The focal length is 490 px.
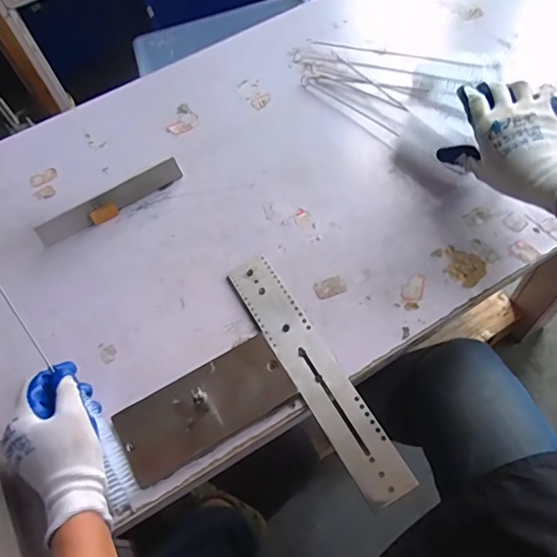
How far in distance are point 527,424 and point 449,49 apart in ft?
1.813

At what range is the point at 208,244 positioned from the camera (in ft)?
2.005

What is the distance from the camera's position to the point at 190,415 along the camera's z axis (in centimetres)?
49.1

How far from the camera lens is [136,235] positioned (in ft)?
2.074

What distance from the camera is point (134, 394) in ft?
1.708

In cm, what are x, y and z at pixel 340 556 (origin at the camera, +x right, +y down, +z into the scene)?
(13.1, 59.1, 103.6)

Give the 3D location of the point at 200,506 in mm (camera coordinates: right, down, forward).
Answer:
(-138, 405, 866)

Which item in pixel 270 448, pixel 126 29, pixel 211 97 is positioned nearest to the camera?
pixel 211 97

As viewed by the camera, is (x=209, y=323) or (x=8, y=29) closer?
(x=209, y=323)

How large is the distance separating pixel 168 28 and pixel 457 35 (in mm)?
1284

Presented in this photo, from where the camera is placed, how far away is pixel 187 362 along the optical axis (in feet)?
1.759

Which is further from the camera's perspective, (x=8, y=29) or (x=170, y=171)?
(x=8, y=29)

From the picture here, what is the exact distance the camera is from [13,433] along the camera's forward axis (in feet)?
1.419

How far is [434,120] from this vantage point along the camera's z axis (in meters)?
0.649

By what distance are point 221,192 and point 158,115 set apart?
0.193 metres

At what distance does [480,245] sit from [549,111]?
158mm

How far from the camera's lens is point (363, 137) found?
68.3 centimetres

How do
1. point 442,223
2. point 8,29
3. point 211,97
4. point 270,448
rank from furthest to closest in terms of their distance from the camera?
1. point 8,29
2. point 270,448
3. point 211,97
4. point 442,223

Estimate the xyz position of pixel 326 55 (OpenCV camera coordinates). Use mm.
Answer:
(75, -352, 770)

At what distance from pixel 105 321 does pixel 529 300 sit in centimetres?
94.8

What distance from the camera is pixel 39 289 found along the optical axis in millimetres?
591

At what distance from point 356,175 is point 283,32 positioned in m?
0.345

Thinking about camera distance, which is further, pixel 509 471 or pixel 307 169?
pixel 307 169
